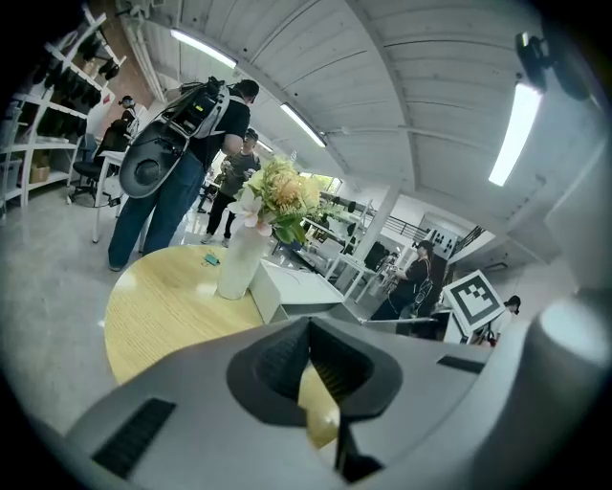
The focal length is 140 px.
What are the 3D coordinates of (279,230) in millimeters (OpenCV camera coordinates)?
(-44, -28, 243)

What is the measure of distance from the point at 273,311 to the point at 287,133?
4454 mm

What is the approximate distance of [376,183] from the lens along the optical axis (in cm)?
318.0

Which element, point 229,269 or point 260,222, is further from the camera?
point 229,269

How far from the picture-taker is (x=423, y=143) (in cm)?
153.4

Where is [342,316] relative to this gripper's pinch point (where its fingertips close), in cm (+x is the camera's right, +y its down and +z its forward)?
(10.6, 15.9, 29.6)

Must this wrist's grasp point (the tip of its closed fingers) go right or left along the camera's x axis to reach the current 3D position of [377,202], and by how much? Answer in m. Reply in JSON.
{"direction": "right", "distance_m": 1.945}

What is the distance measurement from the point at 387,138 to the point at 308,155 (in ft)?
8.914

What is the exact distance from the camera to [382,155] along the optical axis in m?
2.434

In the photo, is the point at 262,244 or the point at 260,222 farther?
the point at 262,244

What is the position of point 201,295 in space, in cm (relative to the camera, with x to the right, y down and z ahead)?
(-21.5, 10.1, 25.2)

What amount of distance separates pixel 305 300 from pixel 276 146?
17.932ft

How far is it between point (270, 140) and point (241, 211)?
17.325 ft

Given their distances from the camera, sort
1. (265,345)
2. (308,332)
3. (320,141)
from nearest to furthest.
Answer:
(265,345), (308,332), (320,141)

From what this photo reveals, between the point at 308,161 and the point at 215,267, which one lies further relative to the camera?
the point at 308,161

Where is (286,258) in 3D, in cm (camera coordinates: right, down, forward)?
(-41.4, 27.2, 310.6)

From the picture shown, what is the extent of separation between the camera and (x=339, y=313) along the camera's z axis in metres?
0.415

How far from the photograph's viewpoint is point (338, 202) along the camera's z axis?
10.523ft

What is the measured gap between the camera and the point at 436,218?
10.691 ft

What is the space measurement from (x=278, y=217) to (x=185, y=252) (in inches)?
12.69

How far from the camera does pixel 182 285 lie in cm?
24.0

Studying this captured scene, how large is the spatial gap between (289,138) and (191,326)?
465.8 cm

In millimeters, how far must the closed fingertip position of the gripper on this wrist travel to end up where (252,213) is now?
167

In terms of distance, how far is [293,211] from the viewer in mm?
211

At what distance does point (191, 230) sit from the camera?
1974 mm

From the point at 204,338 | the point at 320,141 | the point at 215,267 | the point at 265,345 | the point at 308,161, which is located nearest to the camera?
the point at 265,345

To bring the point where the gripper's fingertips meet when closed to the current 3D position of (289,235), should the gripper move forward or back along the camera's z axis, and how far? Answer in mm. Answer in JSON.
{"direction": "forward", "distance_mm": 132}
